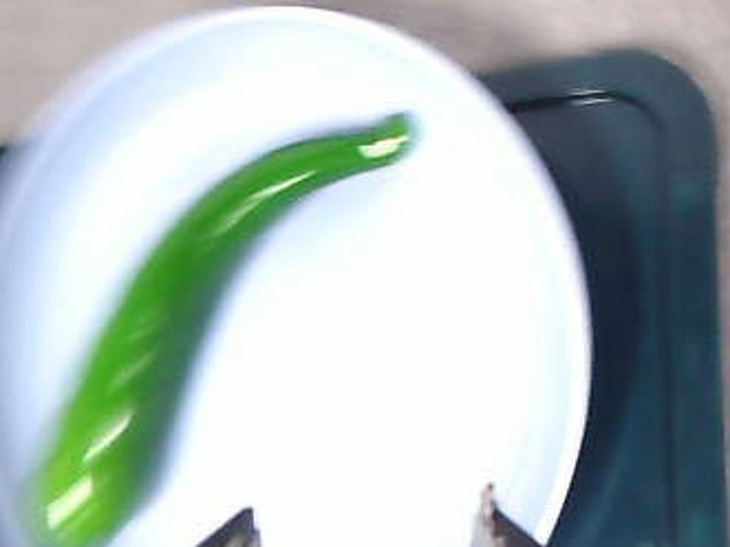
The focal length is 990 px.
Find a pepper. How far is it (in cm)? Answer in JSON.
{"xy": [186, 312], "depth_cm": 28.7}
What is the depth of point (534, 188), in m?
0.241
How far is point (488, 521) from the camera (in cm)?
12.5
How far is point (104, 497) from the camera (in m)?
0.286
